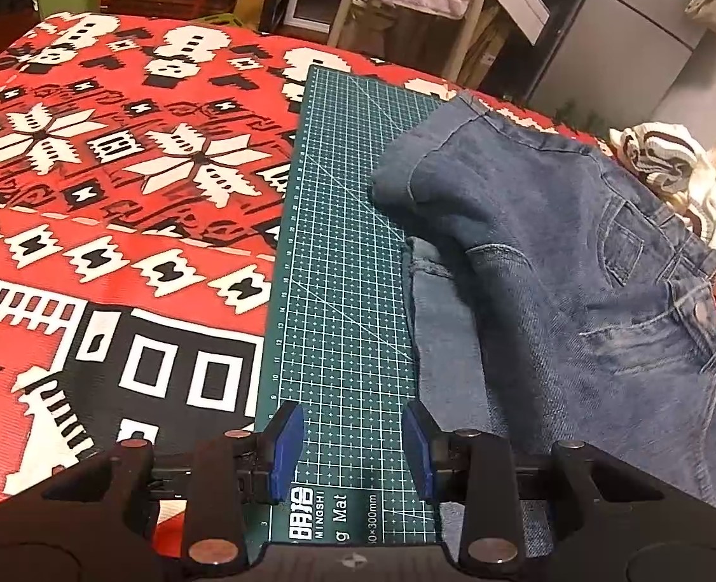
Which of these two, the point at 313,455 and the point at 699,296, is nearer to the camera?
the point at 313,455

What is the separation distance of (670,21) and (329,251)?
1.690 m

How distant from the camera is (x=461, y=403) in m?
0.235

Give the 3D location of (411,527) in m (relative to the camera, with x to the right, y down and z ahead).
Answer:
(0.025, 0.109, 0.198)

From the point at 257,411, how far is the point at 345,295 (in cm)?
8.8

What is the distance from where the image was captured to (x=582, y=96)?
1.483 m

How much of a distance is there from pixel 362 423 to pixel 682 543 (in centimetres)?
18.2

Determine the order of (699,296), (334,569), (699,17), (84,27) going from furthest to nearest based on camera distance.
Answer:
1. (699,17)
2. (84,27)
3. (699,296)
4. (334,569)

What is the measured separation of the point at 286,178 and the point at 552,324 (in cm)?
20.0

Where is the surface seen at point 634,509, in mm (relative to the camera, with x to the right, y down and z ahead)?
(46, 36, 63)

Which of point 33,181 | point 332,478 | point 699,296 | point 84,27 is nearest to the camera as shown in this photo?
point 332,478

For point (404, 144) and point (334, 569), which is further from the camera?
point (404, 144)

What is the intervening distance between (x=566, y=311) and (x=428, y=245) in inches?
3.93

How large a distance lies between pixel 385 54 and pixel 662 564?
69.40 inches

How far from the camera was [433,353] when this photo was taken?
9.84 inches

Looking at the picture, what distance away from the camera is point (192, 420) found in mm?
202

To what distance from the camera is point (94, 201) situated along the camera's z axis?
26.0 centimetres

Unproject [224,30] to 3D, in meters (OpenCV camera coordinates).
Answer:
(-0.145, -0.286, 0.448)

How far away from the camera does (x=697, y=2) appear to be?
105.2 cm

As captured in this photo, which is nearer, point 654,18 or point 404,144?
point 404,144

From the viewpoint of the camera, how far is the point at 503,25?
140.3 cm

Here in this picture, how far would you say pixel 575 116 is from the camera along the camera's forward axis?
1481 millimetres

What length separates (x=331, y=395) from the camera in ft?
0.753
